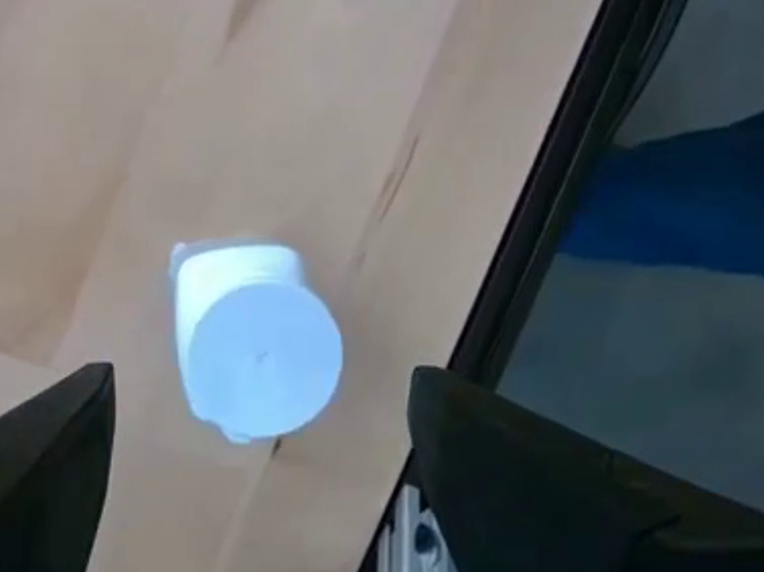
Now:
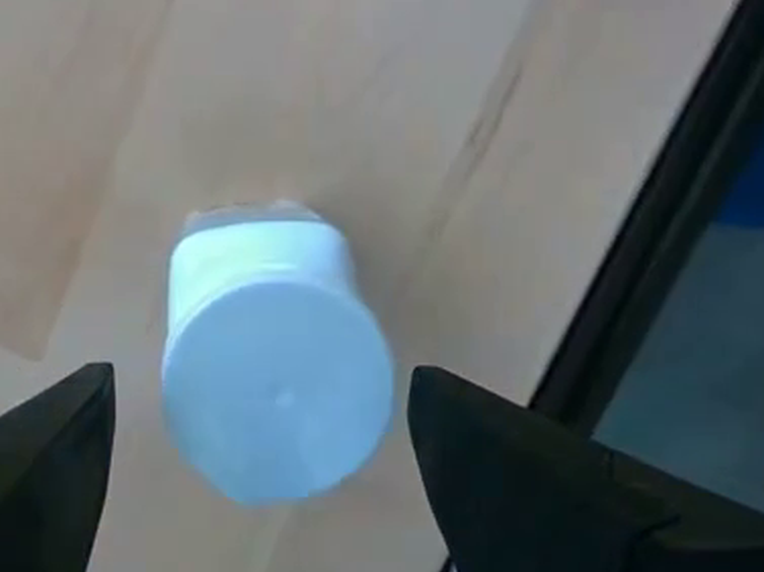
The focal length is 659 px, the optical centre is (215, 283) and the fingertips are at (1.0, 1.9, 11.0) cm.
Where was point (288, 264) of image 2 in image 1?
[269, 274]
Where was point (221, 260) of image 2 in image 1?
[217, 272]
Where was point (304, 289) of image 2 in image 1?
[284, 289]
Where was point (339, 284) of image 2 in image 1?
[305, 287]
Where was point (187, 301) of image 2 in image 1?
[194, 302]
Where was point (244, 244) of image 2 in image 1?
[235, 261]
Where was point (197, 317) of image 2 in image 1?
[206, 313]
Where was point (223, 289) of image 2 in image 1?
[225, 290]
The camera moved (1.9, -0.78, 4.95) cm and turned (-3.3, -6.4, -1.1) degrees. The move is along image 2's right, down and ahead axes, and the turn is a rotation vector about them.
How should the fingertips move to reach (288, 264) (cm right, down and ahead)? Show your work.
Same point in image 1: (269, 274)
Lens distortion: small
With the camera's turn undone = (269, 274) rotated by (3.3, 6.4, 1.1) degrees = (345, 237)
Disparity in x = 345 - 288 = 57 px
Pixels from centre = 345 - 215 = 130 px
Depth = (focal length * move right - pixels from centre * move ahead) / disparity = (659 * 1.9 - 130 * 4.95) / 57 = (1252.1 - 643.5) / 57 = 608.6 / 57 = 10.7 cm
Right of the camera = (x - centre x) * depth / focal length = (288 - 215) * 10.7 / 659 = 1.2 cm
Down from the camera = (y - centre y) * depth / focal length = (264 - 283) * 10.7 / 659 = -0.3 cm
From the fingertips = (right, down, depth) - fingertips = (1.2, -0.3, 10.7) - (1.0, 1.9, 11.0) = (0.2, -2.2, -0.3) cm
If I closed now, would that point be between the fingertips? no
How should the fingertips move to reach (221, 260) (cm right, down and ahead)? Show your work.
Same point in image 1: (217, 272)
Lens distortion: small
With the camera's turn undone = (217, 272) rotated by (3.3, 6.4, 1.1) degrees = (292, 234)
Disparity in x = 292 - 221 = 71 px
Pixels from centre = 292 - 215 = 77 px
Depth = (focal length * move right - pixels from centre * move ahead) / disparity = (659 * 1.9 - 77 * 4.95) / 71 = (1252.1 - 381.15) / 71 = 870.95 / 71 = 12.3 cm
Right of the camera = (x - centre x) * depth / focal length = (221 - 215) * 12.3 / 659 = 0.1 cm
Down from the camera = (y - centre y) * depth / focal length = (260 - 283) * 12.3 / 659 = -0.4 cm
From the fingertips = (right, down, depth) - fingertips = (0.1, -0.4, 12.3) - (1.0, 1.9, 11.0) = (-0.9, -2.3, 1.3) cm
If I closed now, would that point be between the fingertips? no
